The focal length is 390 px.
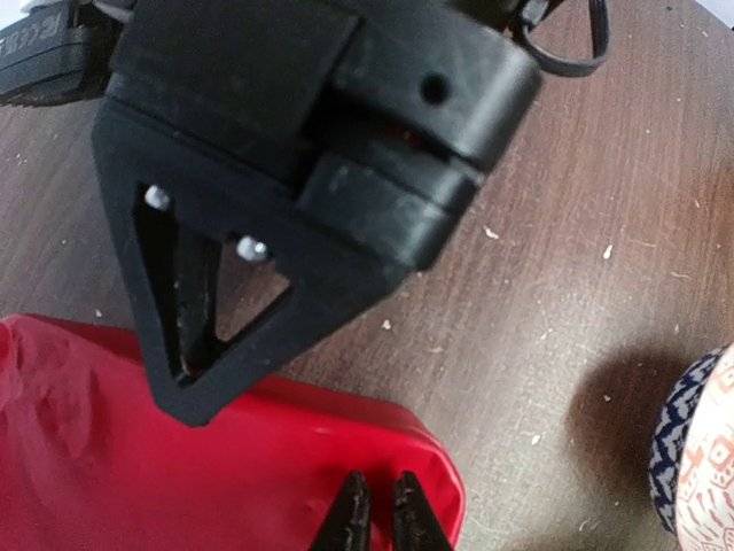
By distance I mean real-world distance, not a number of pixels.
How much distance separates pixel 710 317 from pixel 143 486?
29.2cm

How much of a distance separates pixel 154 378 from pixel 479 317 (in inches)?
5.35

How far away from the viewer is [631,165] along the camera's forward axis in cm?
19.1

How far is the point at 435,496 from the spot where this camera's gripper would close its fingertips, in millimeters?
15

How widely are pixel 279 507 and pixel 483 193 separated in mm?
161

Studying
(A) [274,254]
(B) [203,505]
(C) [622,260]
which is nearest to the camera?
(A) [274,254]

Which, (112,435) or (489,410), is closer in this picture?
(112,435)

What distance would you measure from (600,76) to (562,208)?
114mm

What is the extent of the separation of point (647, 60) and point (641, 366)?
22.8 centimetres

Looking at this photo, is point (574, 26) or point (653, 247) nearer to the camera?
point (653, 247)

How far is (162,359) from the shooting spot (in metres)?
0.083

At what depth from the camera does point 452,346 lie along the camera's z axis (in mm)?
170

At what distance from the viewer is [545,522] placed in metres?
0.156

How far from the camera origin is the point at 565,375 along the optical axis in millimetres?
169

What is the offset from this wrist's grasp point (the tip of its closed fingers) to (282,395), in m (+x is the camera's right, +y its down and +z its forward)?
(-0.030, -0.019, 0.022)

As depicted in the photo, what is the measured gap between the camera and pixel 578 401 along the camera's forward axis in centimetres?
16.7

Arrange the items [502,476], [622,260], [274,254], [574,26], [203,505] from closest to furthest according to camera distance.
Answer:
[274,254] → [203,505] → [502,476] → [622,260] → [574,26]

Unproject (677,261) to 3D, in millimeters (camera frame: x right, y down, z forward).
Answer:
(178, -15, 181)

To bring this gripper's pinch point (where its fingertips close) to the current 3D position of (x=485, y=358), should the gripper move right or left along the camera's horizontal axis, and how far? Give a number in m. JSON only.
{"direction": "right", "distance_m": 0.048}

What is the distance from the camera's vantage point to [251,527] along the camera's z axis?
0.307ft

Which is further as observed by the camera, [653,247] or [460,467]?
[653,247]

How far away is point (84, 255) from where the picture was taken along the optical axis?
172 mm

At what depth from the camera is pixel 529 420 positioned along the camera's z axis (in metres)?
0.165

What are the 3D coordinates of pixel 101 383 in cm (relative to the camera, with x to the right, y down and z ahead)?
(-8.6, 3.0, 9.7)

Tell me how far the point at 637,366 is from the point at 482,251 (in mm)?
106

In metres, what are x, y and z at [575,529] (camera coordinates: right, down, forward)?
(0.103, 0.125, 0.155)

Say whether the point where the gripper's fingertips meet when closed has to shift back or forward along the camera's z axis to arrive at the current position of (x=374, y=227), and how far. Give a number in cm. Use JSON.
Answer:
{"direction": "back", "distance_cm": 4.6}
